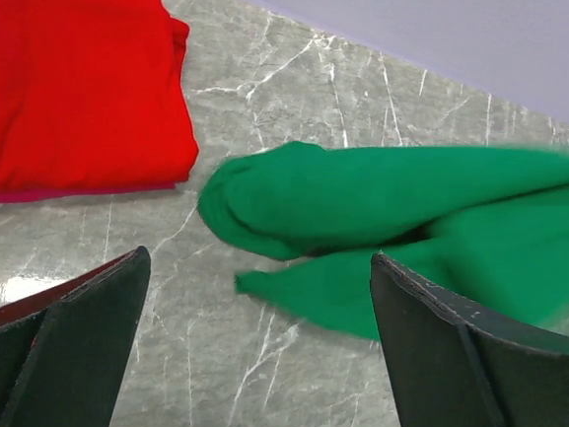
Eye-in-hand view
The green cloth at x=490, y=222 closer than 14cm to the fingertips?
Answer: Nope.
